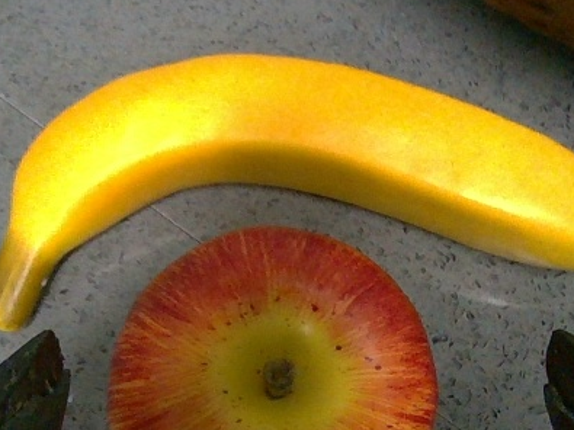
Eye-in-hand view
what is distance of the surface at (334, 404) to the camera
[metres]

0.106 metres

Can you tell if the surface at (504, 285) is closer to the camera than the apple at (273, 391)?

no

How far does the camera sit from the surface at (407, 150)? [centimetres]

16.5 centimetres

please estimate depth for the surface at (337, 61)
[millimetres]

223 millimetres

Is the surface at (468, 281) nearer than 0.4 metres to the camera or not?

yes

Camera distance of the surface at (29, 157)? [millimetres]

172 millimetres

